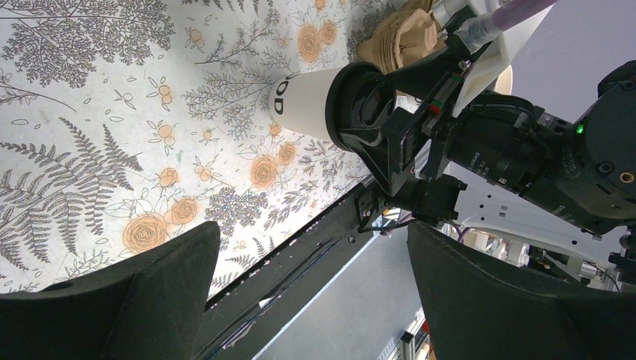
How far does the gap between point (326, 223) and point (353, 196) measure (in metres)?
0.073

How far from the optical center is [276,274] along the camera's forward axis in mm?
448

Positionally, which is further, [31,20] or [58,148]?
[58,148]

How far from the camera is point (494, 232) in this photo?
0.474 metres

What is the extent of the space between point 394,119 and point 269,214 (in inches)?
10.01

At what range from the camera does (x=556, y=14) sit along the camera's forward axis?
58.2 cm

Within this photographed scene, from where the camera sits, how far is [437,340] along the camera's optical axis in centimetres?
11.2

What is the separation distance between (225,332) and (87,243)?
0.666ft

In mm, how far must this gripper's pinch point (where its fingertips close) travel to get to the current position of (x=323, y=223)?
357

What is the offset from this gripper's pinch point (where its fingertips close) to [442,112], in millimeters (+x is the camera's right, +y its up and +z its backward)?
(80, 64, -54)

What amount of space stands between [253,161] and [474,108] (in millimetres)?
245

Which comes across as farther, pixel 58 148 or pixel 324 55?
pixel 324 55

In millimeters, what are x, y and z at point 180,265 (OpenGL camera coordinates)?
(-45, -27, -105)

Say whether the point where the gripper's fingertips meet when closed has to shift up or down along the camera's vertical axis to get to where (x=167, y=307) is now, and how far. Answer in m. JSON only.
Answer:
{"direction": "down", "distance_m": 0.019}

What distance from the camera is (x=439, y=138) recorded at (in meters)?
0.217

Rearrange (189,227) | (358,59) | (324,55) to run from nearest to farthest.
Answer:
(189,227)
(324,55)
(358,59)

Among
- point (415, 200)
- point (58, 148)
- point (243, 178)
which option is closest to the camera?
point (58, 148)

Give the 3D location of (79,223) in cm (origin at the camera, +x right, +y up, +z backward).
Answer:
(-19.7, -3.3, -26.2)

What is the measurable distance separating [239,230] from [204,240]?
267 millimetres

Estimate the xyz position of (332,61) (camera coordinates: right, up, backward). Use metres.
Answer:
(0.018, 0.170, -0.447)

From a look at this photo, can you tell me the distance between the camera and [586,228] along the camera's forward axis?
0.203 metres

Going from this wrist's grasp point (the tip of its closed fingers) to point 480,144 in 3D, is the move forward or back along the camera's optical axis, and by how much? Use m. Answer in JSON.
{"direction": "forward", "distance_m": 0.069}

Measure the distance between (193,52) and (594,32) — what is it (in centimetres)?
66.8

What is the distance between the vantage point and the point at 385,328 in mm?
760

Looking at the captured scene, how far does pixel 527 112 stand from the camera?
20.7cm

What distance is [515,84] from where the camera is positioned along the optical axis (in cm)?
67.8

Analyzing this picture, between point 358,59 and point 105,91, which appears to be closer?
point 105,91
